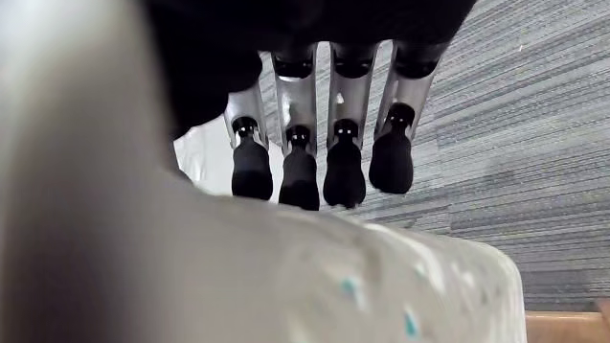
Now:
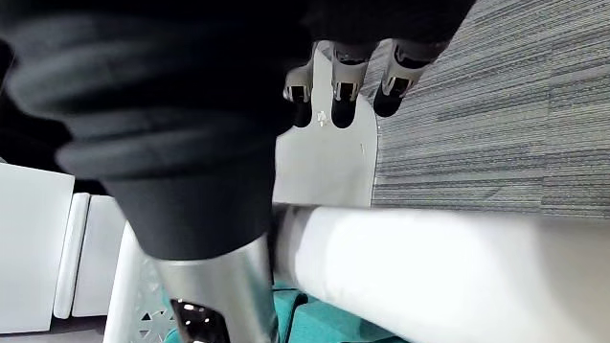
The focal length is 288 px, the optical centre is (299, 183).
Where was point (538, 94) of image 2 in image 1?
[427, 135]
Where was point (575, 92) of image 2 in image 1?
[455, 130]
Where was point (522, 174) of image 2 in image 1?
[430, 205]
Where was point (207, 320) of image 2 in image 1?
moved
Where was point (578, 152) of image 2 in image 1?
[469, 181]
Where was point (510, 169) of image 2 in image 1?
[420, 201]
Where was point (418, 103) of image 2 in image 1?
hidden
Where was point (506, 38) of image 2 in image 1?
hidden
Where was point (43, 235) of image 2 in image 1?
out of view
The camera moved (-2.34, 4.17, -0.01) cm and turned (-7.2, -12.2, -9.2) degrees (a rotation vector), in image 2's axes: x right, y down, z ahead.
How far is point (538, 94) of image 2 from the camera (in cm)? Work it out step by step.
In image 1: (427, 135)
Lens distortion: small
Corrected for the turn = (427, 135) rotated by (7.2, 12.2, 9.2) degrees = (525, 118)
Disparity in y = 118 - 94 = 24 px
Pixels from centre = 118 - 183 = -65 px
Depth = (focal length * move down - pixels from centre * move ahead) / disparity = (288 * 4.17 - (-65) * (-0.01)) / 24 = (1200.96 - 0.65) / 24 = 1200.31 / 24 = 50.0 cm
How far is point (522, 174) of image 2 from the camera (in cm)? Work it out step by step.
In image 1: (430, 205)
Lens distortion: small
Corrected for the turn = (430, 205) rotated by (7.2, 12.2, 9.2) degrees = (509, 198)
Disparity in y = 198 - 174 = 24 px
Pixels from centre = 198 - 183 = 15 px
Depth = (focal length * move down - pixels from centre * move ahead) / disparity = (288 * 4.17 - 15 * (-0.01)) / 24 = (1200.96 - (-0.15)) / 24 = 1201.11 / 24 = 50.0 cm
